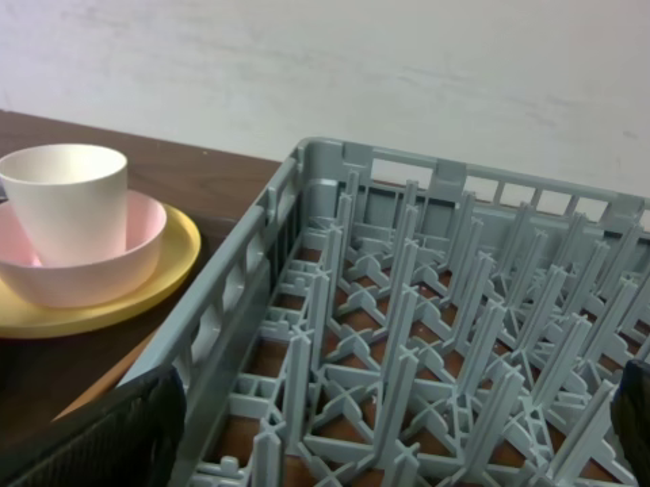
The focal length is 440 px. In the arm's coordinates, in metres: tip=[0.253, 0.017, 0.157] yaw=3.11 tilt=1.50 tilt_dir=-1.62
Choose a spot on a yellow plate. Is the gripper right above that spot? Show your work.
Yellow plate: pixel (3, 317)
Where the gripper would land: below the picture
Gap right in the picture: about -0.244 m
Gap up in the picture: about 0.166 m
Picture right, in the arm's axes = (cos(yaw), sin(yaw)) = (cos(3.11), sin(3.11)) = (-1.000, 0.032)
Picture up, in the arm's axes = (-sin(yaw), cos(yaw)) = (-0.032, -1.000)
Move = gap right * picture right + gap up * picture up = -0.244 * (-1.000, 0.032) + 0.166 * (-0.032, -1.000) = (0.239, -0.174) m
Target = tip + move = (0.253, 0.017) + (0.239, -0.174) = (0.492, -0.157) m
Length of the move = sqrt(0.239^2 + (-0.174)^2) = 0.296 m
Lined up (within 0.02 m)? 0.296 >= 0.02, so no
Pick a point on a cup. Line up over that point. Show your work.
Cup: pixel (80, 188)
Where the gripper would land: below the picture
Gap right in the picture: about -0.201 m
Gap up in the picture: about 0.204 m
Picture right, in the arm's axes = (cos(yaw), sin(yaw)) = (cos(3.11), sin(3.11)) = (-1.000, 0.032)
Picture up, in the arm's axes = (-sin(yaw), cos(yaw)) = (-0.032, -1.000)
Move = gap right * picture right + gap up * picture up = -0.201 * (-1.000, 0.032) + 0.204 * (-0.032, -1.000) = (0.194, -0.210) m
Target = tip + move = (0.253, 0.017) + (0.194, -0.210) = (0.447, -0.193) m
Length of the move = sqrt(0.194^2 + (-0.210)^2) = 0.286 m
Already lined up (within 0.02 m)? 0.286 >= 0.02, so no
